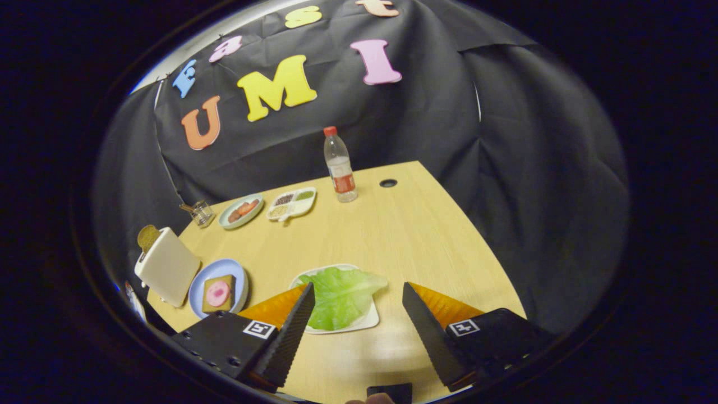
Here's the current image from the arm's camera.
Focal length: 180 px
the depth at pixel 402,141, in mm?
Approx. 767 mm
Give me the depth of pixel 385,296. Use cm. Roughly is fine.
Approx. 24 cm
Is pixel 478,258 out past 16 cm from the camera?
Yes
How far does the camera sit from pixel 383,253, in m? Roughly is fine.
Approx. 0.32 m
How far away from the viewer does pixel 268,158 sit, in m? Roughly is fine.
Approx. 0.75 m
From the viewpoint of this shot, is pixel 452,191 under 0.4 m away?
No
